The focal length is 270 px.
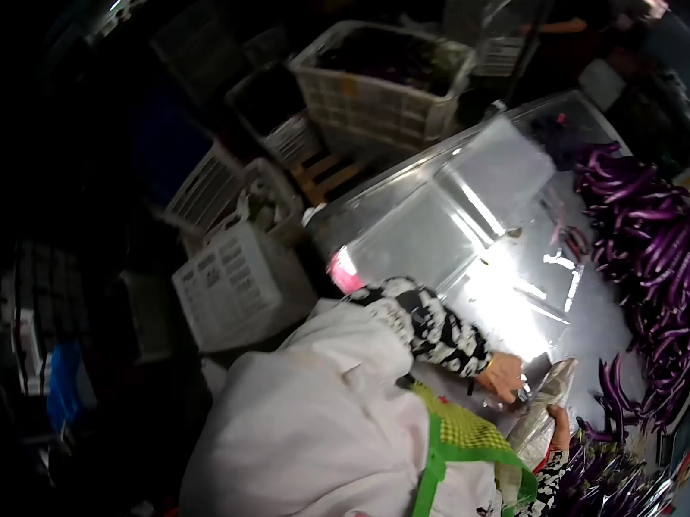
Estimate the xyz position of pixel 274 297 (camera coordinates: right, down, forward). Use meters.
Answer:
(-0.231, 0.127, 0.840)

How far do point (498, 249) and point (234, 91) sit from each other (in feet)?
5.16

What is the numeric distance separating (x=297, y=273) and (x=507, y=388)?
112.7 centimetres

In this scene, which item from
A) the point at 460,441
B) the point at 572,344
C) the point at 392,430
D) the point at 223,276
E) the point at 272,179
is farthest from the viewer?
the point at 272,179

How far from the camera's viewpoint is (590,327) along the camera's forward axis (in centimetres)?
42.9

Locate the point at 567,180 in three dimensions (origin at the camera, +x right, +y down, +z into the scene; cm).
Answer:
(59.1, -21.7, 50.4)

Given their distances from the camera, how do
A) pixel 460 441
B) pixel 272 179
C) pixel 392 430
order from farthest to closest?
pixel 272 179, pixel 460 441, pixel 392 430

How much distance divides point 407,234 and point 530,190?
0.34 metres

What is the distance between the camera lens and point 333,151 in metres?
1.33

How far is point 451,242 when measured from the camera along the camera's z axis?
0.52 meters

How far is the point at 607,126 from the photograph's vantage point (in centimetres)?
50.8

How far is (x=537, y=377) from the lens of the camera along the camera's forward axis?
17.52 inches

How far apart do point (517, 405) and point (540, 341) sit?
0.513ft

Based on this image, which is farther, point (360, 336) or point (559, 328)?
point (559, 328)

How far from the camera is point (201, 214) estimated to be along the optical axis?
1157mm

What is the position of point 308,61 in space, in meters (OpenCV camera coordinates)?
(-0.187, -0.837, 0.897)

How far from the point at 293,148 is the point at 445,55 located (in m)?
0.90

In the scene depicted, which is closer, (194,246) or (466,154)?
(466,154)

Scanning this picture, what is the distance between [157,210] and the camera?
1032mm

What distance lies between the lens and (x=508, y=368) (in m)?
0.37

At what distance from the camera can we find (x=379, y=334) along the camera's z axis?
0.723 ft

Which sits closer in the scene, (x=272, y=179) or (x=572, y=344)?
(x=572, y=344)

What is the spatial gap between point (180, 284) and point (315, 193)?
84.5 cm
